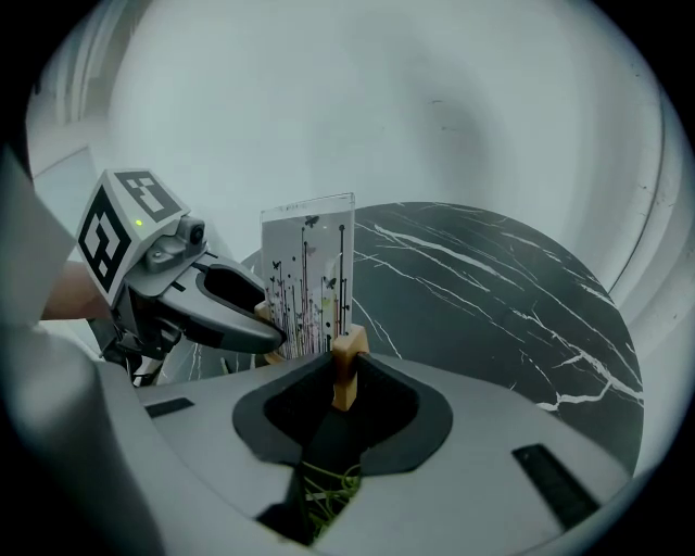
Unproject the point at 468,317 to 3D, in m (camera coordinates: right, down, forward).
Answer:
(0.132, 0.046, 0.154)

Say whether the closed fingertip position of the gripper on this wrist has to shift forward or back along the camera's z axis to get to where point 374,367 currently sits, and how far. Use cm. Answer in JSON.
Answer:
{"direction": "back", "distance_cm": 2.0}

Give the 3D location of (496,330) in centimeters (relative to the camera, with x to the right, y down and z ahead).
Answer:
(15.4, 5.7, 13.1)

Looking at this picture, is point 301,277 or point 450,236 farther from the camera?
point 450,236

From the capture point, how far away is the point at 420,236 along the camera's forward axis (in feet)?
0.998

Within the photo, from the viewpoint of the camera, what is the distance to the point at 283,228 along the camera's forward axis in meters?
0.121

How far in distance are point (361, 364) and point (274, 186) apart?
2.225 ft

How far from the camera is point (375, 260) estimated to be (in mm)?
278

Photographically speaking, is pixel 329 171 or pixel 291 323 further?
pixel 329 171

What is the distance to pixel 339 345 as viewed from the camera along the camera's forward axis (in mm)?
104

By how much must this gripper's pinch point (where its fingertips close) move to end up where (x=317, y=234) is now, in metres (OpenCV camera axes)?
(-0.014, -0.082, 0.002)

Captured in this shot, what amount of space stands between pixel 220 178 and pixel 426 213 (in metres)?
0.869

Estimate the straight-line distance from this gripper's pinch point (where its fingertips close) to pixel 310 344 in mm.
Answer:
23

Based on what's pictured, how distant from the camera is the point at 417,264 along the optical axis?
0.798 ft

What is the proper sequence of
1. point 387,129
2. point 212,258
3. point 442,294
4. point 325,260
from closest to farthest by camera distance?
point 325,260 → point 212,258 → point 442,294 → point 387,129

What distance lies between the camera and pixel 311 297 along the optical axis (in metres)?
0.116

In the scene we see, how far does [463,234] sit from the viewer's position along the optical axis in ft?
0.908

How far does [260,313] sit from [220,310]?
0.035 m

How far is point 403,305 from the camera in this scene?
0.191 metres

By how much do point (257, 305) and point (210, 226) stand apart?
1.093m

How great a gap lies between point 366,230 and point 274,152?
0.459 m

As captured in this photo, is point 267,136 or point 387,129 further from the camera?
point 267,136

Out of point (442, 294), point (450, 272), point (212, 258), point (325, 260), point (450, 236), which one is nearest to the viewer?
point (325, 260)

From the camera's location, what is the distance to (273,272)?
0.129 metres

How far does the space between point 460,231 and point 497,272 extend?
0.129 meters

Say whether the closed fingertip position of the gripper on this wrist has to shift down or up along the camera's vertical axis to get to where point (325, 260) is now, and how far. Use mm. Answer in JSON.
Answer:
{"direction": "up", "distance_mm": 64}

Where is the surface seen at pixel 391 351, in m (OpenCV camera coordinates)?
(0.043, 0.075, 0.152)
